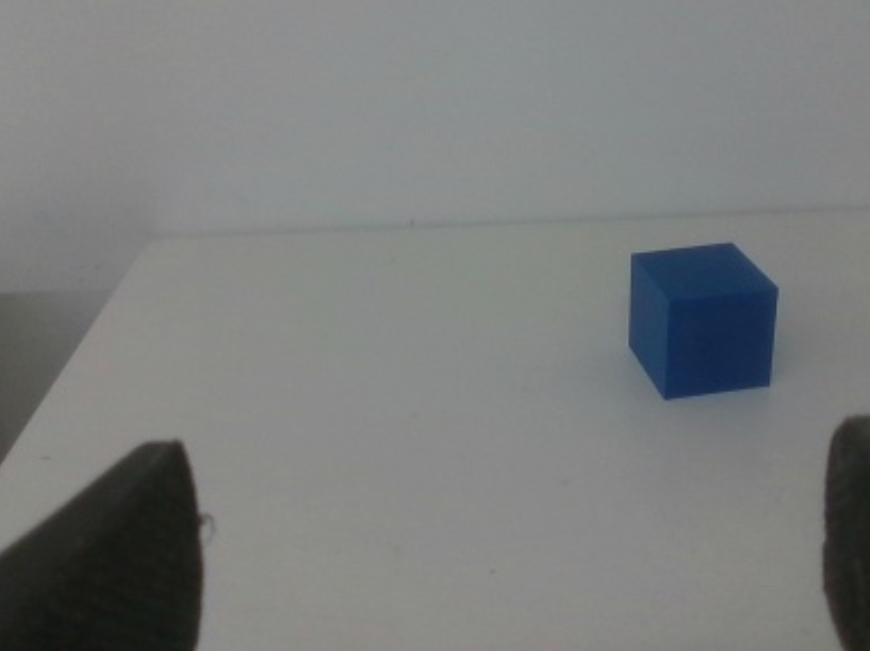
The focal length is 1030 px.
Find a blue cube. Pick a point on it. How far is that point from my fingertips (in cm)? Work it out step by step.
Where the fingertips would meet: at (520, 510), depth ~ 11.9 cm
Blue cube: at (702, 319), depth ~ 44.8 cm
Ahead = object depth - fingertip depth = 44.8 - 11.9 = 32.9 cm
Right of the fingertips ~ 9.0 cm
Down from the fingertips ~ 0.3 cm
Straight-line distance = sqrt(ahead**2 + right**2 + down**2) = sqrt(32.9**2 + 9.0**2 + 0.3**2) = 34.1 cm
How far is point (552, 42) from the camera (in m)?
0.602
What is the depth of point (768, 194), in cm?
64.6
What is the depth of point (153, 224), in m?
0.648
